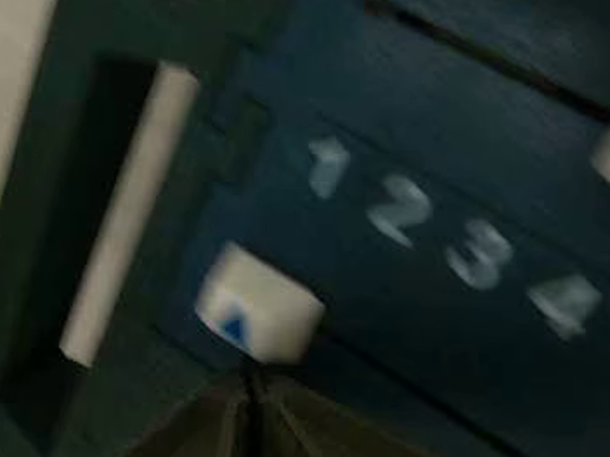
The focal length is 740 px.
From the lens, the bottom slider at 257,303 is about 0.133 metres away.
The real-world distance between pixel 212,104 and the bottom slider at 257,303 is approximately 0.038 metres.
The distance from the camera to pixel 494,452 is 0.133 metres.
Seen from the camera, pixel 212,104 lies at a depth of 0.137 metres.
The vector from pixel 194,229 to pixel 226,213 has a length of 0.008 metres.
